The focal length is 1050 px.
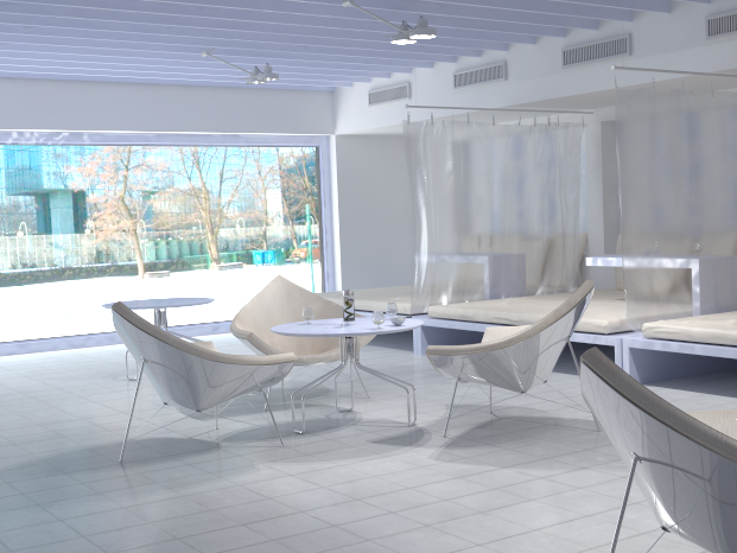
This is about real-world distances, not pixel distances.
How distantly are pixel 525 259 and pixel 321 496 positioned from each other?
5086 millimetres

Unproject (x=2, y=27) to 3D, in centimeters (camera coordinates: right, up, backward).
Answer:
(-248, 169, -726)

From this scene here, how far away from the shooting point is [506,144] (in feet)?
29.1

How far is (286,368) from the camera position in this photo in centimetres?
511

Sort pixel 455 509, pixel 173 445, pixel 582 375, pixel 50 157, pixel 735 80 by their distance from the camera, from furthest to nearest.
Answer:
pixel 50 157 → pixel 735 80 → pixel 173 445 → pixel 455 509 → pixel 582 375

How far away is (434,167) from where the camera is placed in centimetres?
845

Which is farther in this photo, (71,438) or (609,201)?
(609,201)

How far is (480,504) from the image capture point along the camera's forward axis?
157 inches

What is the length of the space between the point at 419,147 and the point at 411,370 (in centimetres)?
187

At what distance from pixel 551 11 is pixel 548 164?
2112mm

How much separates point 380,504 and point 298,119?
7366mm

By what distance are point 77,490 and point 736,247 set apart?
15.5 feet

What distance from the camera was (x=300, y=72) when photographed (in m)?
9.71

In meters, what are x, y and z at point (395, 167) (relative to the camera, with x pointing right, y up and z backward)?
(0.30, 1.20, -11.61)

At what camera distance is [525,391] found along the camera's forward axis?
5.19 metres

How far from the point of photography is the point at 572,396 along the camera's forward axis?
620 centimetres

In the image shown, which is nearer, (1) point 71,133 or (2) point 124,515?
(2) point 124,515

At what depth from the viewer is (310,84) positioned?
10.6m

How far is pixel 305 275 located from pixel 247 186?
1332mm

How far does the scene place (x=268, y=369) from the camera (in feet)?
16.5

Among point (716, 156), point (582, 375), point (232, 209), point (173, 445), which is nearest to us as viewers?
point (582, 375)

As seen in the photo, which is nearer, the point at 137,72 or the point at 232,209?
the point at 137,72

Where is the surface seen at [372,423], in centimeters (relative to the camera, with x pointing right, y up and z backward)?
(2, -79, -568)
